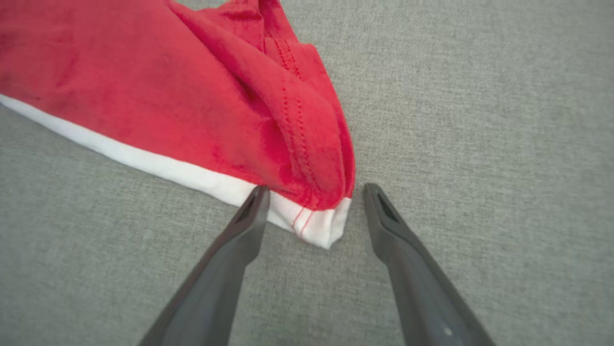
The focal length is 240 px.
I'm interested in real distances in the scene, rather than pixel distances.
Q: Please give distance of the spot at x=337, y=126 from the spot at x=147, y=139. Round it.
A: 9 centimetres
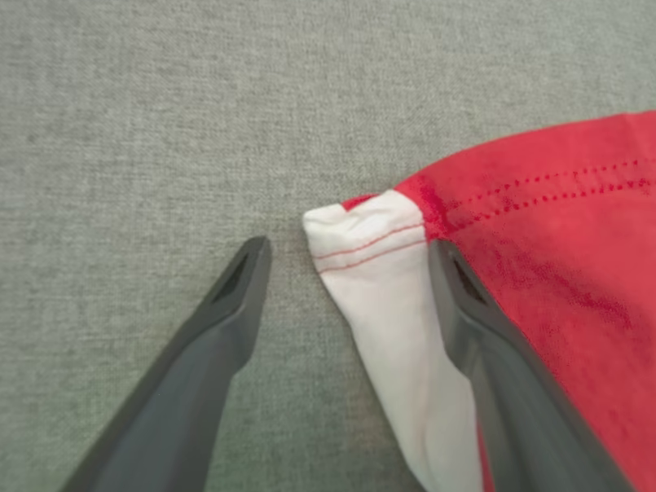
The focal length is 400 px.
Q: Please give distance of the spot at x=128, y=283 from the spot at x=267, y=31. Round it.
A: 9 centimetres
